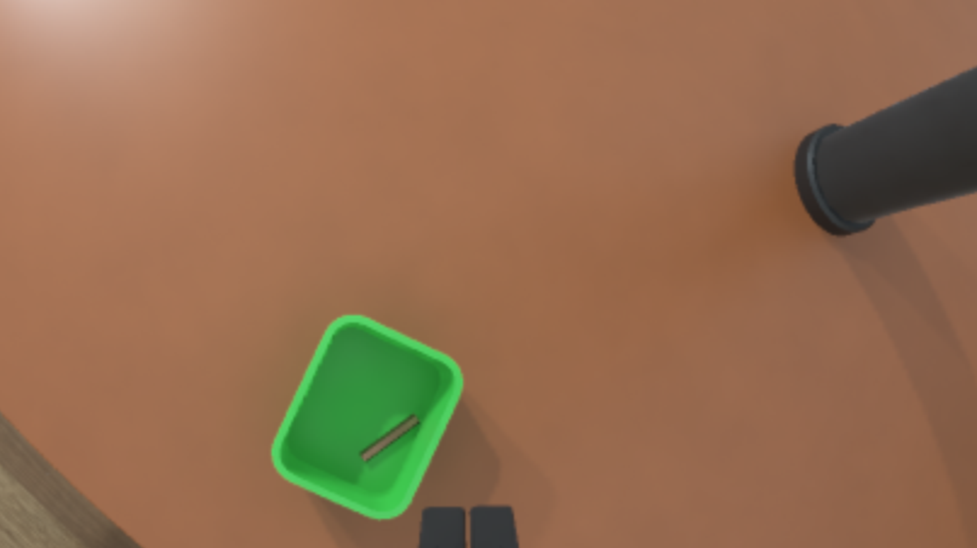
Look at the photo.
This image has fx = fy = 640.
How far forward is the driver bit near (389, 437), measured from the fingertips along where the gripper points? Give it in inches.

~8.9in

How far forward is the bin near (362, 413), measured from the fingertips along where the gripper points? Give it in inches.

~9.1in

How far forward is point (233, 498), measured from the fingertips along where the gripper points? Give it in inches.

~8.2in

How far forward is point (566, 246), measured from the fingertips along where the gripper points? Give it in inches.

~11.2in

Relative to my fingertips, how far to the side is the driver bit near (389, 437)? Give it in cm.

left: 4.1cm

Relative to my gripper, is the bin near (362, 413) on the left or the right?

left

